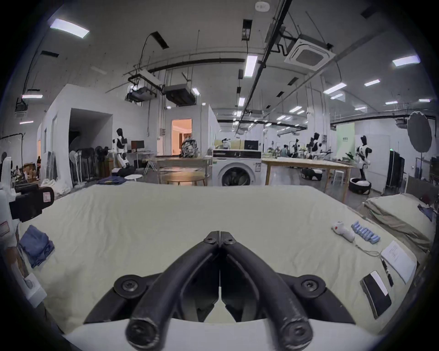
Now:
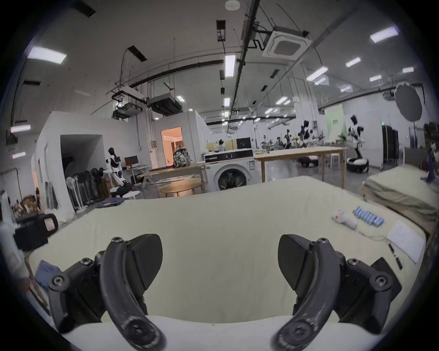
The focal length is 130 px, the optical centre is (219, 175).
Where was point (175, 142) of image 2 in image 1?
[183, 134]
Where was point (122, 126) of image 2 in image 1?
[134, 110]
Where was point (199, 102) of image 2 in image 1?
[214, 97]
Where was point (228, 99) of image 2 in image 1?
[242, 99]
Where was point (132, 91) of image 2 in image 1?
[149, 76]
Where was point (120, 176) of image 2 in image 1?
[124, 158]
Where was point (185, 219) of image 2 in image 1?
[187, 207]
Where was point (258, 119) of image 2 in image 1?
[269, 124]
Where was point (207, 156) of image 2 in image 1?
[216, 151]
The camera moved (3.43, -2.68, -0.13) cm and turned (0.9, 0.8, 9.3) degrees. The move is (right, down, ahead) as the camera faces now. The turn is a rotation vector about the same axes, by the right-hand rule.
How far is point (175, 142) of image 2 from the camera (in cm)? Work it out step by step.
In image 1: (183, 134)
Lens distortion: small
Without the rotation = (183, 134) rotated by (-0.9, -0.8, -9.3) degrees = (175, 143)
Shift in y = 143 - 142 = 1 px, too small to triangulate
Depth by eye ≈ 679.3 cm
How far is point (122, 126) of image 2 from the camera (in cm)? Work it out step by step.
In image 1: (134, 110)
Lens distortion: too large to triangulate
Depth by eye ≈ 460.3 cm
